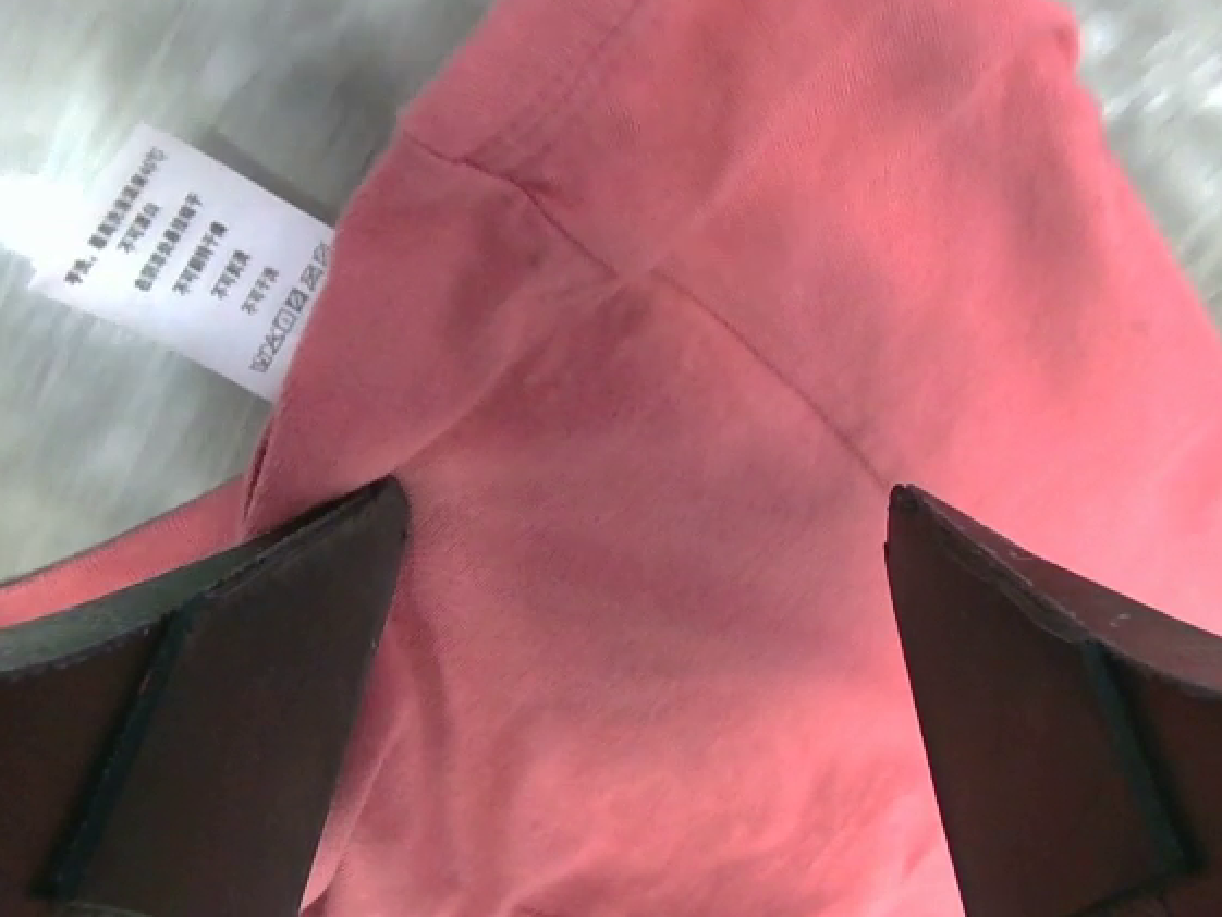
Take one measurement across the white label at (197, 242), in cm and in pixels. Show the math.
Actual span ≈ 2.9 cm
Opposite edges: (152, 338), (231, 171)
Span in pixels = √((231 - 152)² + (338 - 171)²) = 185 px
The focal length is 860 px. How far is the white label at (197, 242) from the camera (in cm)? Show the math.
Distance from the camera = focal length × actual span / span in pixels = 860 × 2.9 / 185 = 13.5 cm
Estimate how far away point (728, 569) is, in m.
0.170
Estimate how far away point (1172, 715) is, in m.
0.063
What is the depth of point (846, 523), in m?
0.174
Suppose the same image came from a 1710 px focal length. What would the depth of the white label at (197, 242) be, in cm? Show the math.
Distance from the camera = focal length × actual span / span in pixels = 1710 × 2.9 / 185 = 26.8 cm
